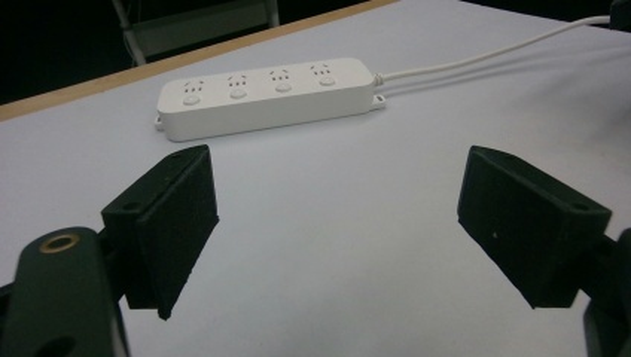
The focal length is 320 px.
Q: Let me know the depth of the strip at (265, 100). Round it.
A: 29 centimetres
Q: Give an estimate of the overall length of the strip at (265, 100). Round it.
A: 20 centimetres
